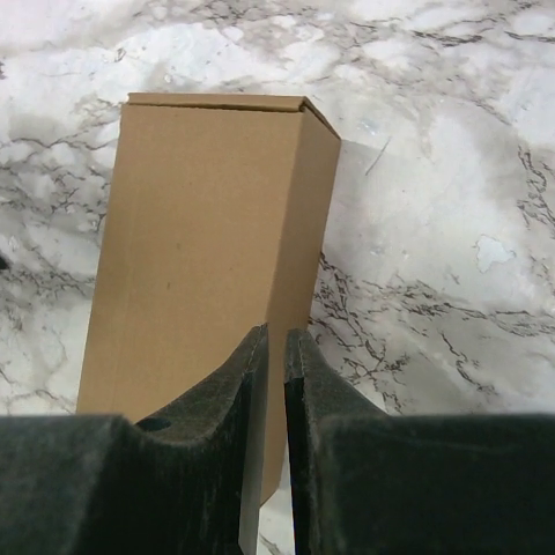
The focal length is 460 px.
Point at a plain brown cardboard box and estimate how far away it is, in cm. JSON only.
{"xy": [222, 182], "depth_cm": 19.0}
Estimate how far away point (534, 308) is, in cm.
19.3
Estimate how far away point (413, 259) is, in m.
0.212
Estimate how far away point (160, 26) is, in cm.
26.6
